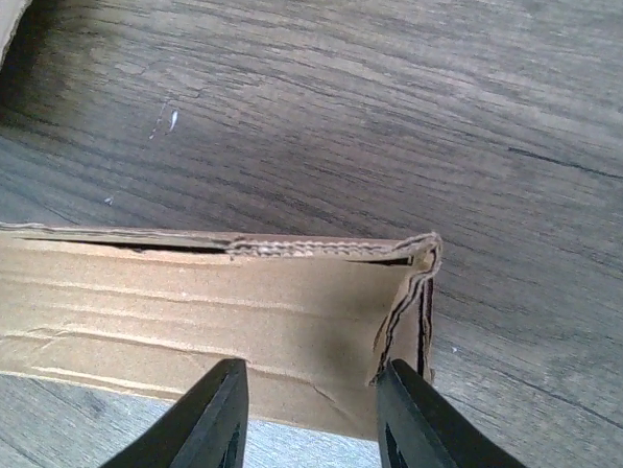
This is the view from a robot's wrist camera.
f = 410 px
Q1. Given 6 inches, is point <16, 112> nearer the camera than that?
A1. No.

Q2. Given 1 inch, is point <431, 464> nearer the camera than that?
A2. No.

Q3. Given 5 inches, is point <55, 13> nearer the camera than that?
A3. No.

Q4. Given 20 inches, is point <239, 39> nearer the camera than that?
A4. Yes.

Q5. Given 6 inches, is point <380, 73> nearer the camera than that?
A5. No.

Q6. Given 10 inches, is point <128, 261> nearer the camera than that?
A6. Yes.

